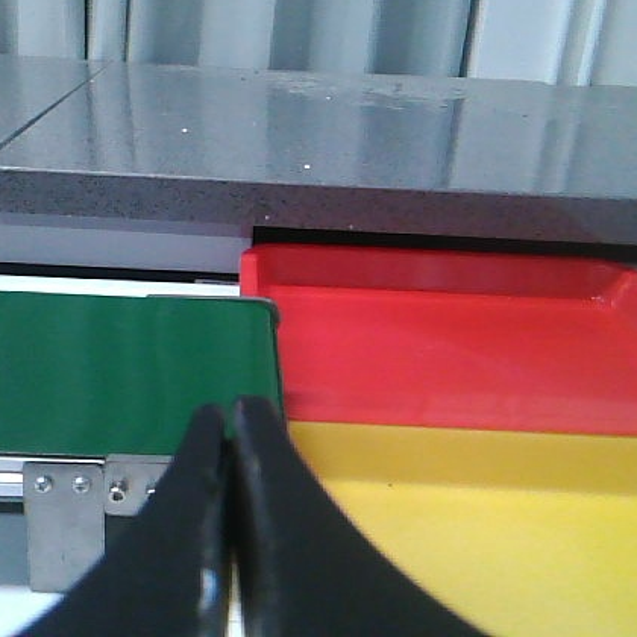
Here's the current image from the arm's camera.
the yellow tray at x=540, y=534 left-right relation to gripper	right
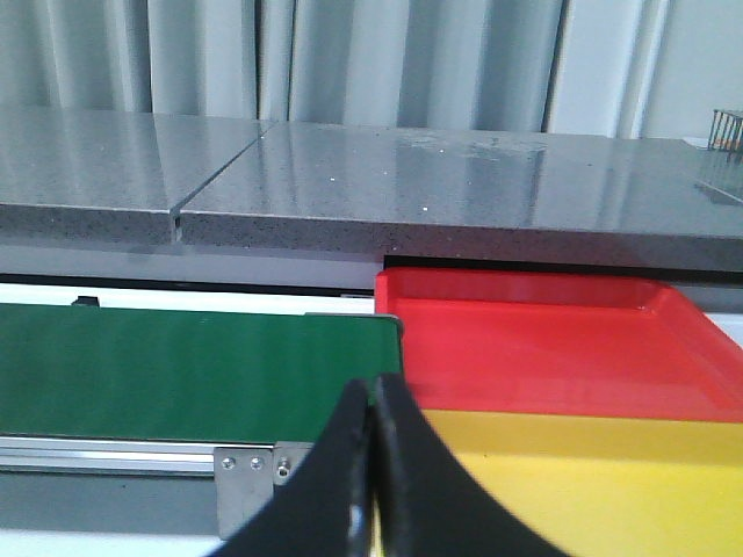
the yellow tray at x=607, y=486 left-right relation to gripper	right
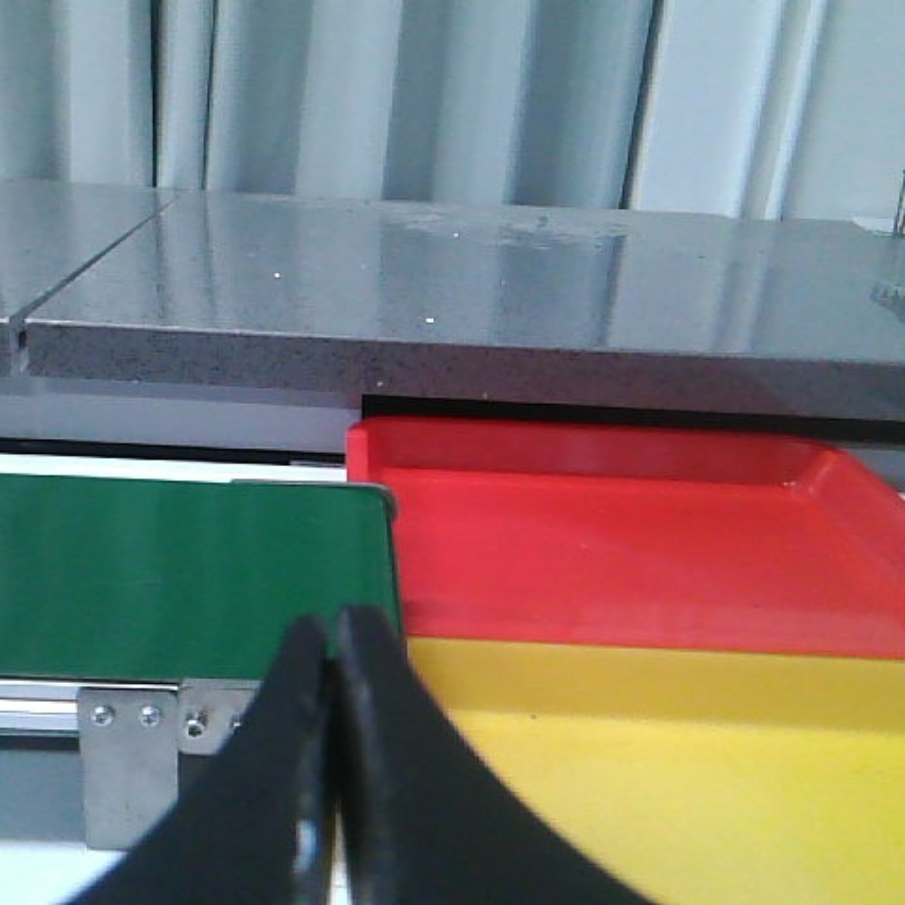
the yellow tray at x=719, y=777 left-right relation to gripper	right
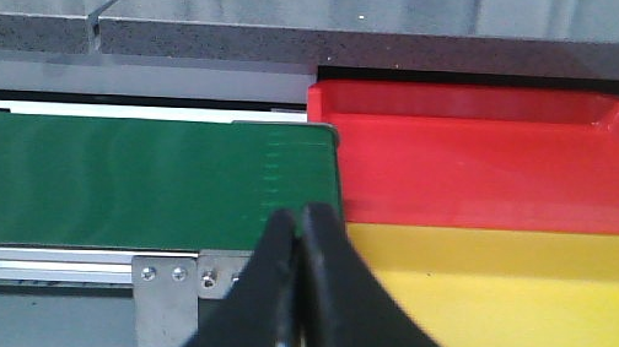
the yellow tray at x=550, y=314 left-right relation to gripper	right
